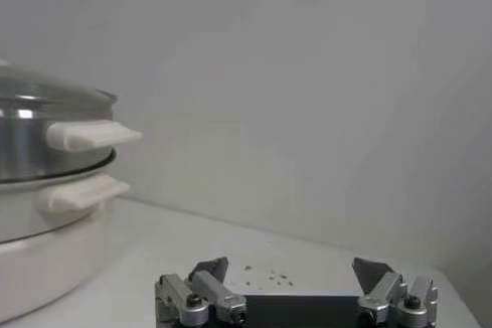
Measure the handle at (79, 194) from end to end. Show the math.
Real size ≈ 8.9 cm
Endpoints: (40, 205), (125, 183)
Size in pixels = sqrt((125 - 40)^2 + (205 - 183)^2) = 88 px
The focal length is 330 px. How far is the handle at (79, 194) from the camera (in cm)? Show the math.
Distance = focal length * real size / size in pixels = 330 * 8.9 / 88 = 33.4 cm
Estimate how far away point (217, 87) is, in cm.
59.8
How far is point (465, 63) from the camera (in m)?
0.520
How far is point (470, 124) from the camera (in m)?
0.541
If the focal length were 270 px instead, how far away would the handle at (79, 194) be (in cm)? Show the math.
Distance = focal length * real size / size in pixels = 270 * 8.9 / 88 = 27.3 cm
